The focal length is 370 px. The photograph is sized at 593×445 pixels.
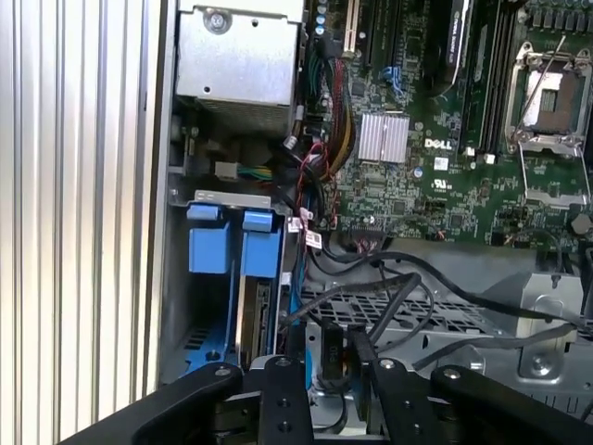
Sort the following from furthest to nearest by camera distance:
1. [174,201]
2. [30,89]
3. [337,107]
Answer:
[30,89] → [337,107] → [174,201]

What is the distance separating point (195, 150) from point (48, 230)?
0.729ft

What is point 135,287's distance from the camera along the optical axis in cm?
36.4

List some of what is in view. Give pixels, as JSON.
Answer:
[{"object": "disk wire", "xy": [327, 345]}]

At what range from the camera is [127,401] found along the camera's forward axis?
0.374 metres

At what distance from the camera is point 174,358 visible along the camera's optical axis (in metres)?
0.245

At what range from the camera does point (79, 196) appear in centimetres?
35.2

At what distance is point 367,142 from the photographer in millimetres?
339

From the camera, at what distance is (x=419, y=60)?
34.0 centimetres

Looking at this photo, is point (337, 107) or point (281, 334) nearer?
point (281, 334)

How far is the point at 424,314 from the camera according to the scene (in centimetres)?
32.5

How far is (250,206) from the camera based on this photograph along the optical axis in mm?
213

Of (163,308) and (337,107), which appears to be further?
(337,107)

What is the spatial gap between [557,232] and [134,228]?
0.418 metres

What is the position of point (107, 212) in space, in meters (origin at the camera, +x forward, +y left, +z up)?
(0.355, 0.184, 0.014)

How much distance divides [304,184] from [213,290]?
134 millimetres

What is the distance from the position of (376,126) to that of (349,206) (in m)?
0.077

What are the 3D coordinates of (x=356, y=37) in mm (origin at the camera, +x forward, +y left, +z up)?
(331, -55, 173)
